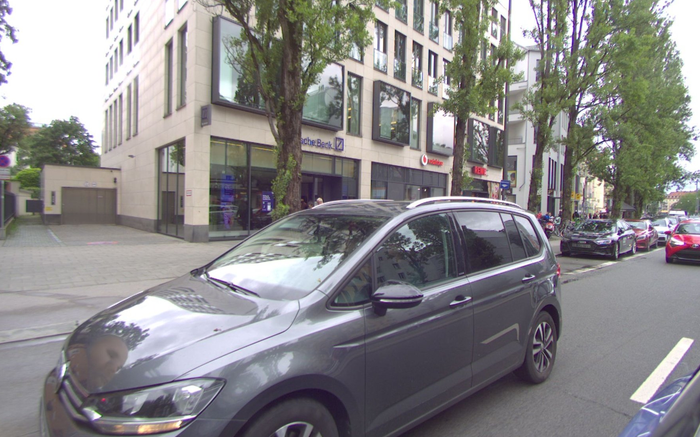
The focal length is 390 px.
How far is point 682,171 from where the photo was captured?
54.4 meters

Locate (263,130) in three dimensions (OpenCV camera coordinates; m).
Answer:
(-3.65, -3.57, 16.39)

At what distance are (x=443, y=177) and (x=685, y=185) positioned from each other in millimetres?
54948

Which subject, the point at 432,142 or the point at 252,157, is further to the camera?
the point at 432,142

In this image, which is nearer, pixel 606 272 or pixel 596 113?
pixel 606 272

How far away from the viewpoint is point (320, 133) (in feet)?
61.6

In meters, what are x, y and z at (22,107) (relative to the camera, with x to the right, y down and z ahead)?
(-23.20, -7.55, 27.04)

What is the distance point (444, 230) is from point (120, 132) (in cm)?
2711

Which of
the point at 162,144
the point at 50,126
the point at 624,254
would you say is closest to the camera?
the point at 624,254

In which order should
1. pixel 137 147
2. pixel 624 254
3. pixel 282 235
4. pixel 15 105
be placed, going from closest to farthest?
pixel 282 235 → pixel 624 254 → pixel 137 147 → pixel 15 105

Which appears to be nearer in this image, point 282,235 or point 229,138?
point 282,235

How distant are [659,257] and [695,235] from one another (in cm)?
151

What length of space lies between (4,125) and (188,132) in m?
17.4

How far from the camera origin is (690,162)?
59244mm

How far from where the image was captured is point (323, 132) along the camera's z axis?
18.9m

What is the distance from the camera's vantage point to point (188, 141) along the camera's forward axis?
1465 cm

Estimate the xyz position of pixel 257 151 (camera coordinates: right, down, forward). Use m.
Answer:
(-4.14, -2.87, 17.30)

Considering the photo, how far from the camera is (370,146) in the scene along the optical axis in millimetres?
21504

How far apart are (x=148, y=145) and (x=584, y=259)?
19.5 metres

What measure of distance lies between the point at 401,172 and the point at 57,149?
7257cm

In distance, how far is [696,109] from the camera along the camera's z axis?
60323mm

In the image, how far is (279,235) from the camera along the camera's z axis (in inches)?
137

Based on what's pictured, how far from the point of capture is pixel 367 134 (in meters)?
21.4
